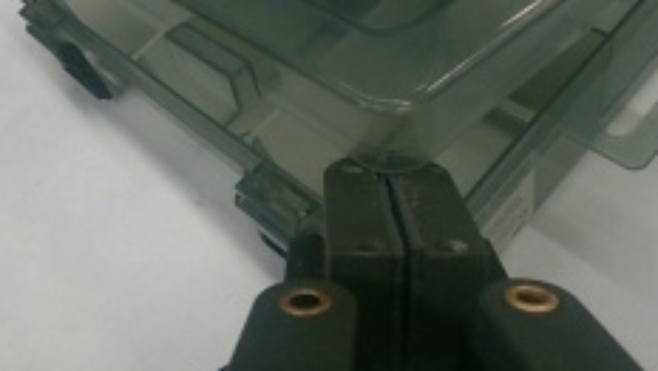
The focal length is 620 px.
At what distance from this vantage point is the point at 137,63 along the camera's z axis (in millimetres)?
165

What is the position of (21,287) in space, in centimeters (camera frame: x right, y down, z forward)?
(-9.4, 3.1, 18.8)

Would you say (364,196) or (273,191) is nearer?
(364,196)

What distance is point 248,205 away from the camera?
13.7 cm

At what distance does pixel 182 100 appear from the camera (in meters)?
0.152

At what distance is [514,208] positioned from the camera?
0.129 m

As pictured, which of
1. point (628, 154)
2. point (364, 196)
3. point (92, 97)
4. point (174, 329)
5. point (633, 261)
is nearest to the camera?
point (364, 196)

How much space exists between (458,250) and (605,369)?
0.024 meters

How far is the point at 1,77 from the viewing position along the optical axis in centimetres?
24.7

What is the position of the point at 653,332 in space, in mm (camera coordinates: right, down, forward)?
(71, 32, 132)

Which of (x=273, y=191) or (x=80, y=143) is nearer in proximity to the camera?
(x=273, y=191)

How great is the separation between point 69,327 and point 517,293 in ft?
0.468

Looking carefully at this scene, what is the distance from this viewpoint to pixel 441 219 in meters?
0.086

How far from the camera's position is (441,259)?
0.256 feet

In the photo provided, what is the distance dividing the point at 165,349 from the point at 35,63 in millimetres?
143

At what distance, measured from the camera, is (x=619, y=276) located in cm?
14.1

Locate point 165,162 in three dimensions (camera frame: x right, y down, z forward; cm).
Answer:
(-5.2, -0.7, 19.8)

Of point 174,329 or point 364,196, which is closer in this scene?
point 364,196

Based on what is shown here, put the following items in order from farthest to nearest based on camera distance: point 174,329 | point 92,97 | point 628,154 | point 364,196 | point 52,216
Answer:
point 92,97 > point 52,216 > point 174,329 > point 628,154 > point 364,196

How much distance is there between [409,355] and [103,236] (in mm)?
135

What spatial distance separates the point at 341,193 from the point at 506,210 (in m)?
0.044

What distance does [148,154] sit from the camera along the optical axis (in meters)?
0.202

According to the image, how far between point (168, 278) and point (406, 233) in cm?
10.9
